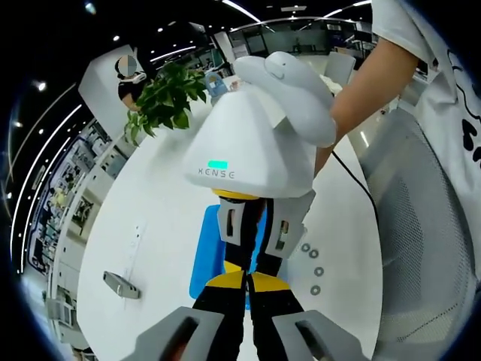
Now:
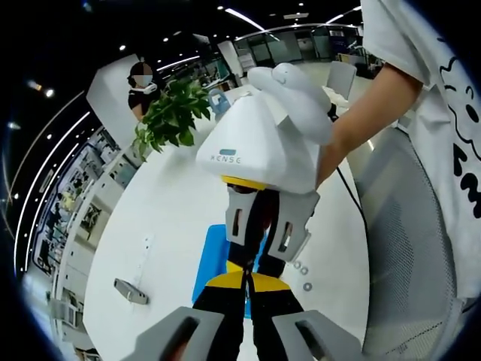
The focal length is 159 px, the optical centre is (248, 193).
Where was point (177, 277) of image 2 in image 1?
[171, 267]
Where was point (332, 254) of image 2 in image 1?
[342, 236]
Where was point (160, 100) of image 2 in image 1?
[154, 83]
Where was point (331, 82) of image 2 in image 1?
[328, 72]
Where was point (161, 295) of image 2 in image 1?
[155, 288]
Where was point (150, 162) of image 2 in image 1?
[142, 148]
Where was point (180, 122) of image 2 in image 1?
[175, 104]
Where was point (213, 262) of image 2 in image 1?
[211, 249]
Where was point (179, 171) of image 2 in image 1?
[172, 155]
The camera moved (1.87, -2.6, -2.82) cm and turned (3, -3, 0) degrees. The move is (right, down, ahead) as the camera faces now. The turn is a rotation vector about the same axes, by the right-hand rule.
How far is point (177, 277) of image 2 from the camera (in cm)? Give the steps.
Match in image 1: (171, 267)
Lens distortion: too large to triangulate
Estimated depth ≈ 32.4 cm
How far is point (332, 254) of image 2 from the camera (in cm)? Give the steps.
Match in image 1: (342, 236)
Lens distortion: too large to triangulate
Estimated depth ≈ 24.6 cm
